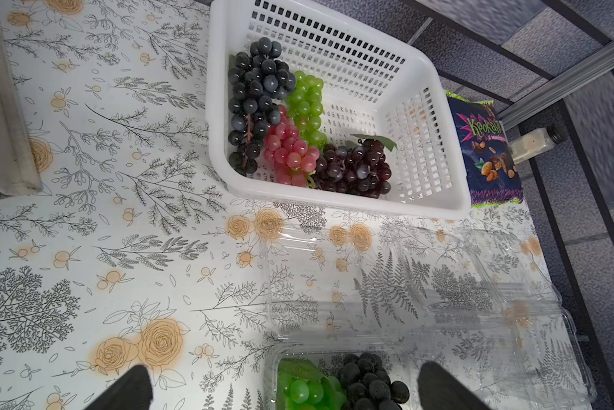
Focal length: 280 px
How distant is the basket at (415,153) from the gripper fingertips in centimeters?
=> 42.7 cm
